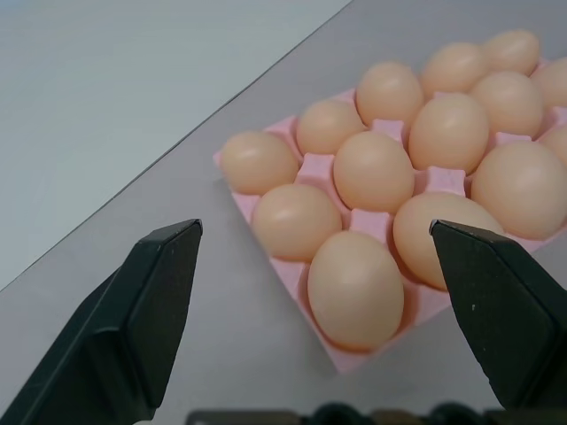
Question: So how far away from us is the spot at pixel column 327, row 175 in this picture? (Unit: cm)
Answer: 16.6

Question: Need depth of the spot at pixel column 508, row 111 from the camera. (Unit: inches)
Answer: 7.0

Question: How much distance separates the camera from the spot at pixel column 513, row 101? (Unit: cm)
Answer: 17.8

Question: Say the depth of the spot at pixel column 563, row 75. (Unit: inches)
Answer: 7.7

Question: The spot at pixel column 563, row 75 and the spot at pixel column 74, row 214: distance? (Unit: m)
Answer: 0.298

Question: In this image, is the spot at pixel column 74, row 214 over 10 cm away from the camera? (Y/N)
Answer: Y

